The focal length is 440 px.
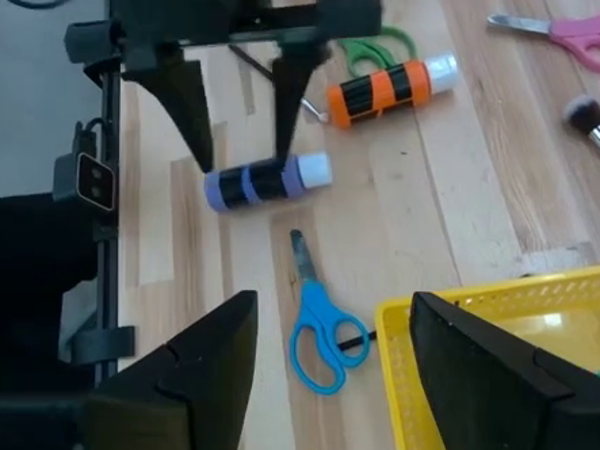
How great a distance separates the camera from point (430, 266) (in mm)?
318

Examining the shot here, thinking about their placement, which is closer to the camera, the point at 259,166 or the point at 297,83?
the point at 297,83

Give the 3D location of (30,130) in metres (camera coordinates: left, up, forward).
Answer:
(1.011, 0.353, 1.631)

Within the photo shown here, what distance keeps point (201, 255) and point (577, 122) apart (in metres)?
0.301

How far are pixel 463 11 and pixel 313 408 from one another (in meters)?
0.346

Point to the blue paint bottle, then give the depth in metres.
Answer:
(264,180), 0.345 metres

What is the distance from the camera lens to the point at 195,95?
0.944 ft

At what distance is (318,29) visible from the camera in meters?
0.228

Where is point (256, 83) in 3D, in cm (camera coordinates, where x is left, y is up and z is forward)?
(4.0, 13.1, 41.1)

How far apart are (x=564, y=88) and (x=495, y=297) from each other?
185 mm

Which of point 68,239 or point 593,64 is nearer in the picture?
point 593,64

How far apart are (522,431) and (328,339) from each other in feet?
0.820

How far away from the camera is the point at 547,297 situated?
0.267m

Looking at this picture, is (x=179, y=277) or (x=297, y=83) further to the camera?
(x=179, y=277)

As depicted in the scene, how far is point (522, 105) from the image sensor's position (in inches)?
13.40

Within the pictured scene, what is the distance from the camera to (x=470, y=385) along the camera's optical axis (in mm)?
77

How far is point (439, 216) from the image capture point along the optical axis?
328 millimetres

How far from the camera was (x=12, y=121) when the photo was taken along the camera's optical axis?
1675mm

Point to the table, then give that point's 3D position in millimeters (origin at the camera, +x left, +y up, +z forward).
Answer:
(472, 232), at (-124, -6, 318)
